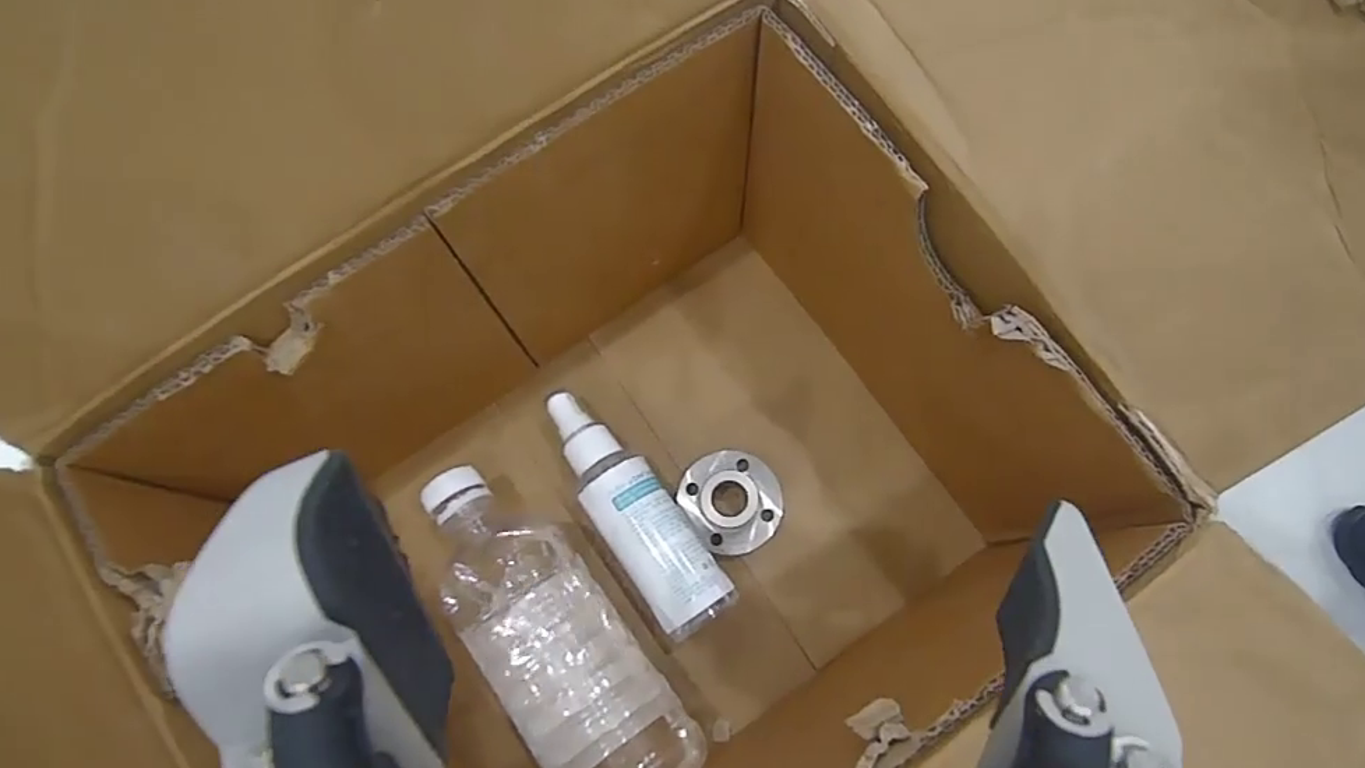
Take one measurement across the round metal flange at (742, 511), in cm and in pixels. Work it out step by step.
True size ≈ 5.5 cm
Opposite edges: (702, 457), (765, 541)
Apparent size = √((765 − 702)² + (541 − 457)²) = 105 px
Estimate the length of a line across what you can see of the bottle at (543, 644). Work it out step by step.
True size ≈ 6.8 cm
Opposite edges: (488, 682), (610, 600)
Apparent size = √((610 − 488)² + (682 − 600)²) = 147 px
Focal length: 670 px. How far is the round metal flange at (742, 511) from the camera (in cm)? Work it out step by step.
Depth = focal length × true size / apparent size = 670 × 5.5 / 105 = 35.1 cm
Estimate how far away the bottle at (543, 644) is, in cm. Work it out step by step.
Depth = focal length × true size / apparent size = 670 × 6.8 / 147 = 31.0 cm
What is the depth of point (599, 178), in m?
0.27
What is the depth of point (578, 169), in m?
0.26
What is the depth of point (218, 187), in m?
0.19
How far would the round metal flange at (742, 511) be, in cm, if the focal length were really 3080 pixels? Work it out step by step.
Depth = focal length × true size / apparent size = 3080 × 5.5 / 105 = 161.3 cm
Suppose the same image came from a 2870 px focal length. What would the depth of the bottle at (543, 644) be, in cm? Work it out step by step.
Depth = focal length × true size / apparent size = 2870 × 6.8 / 147 = 132.8 cm
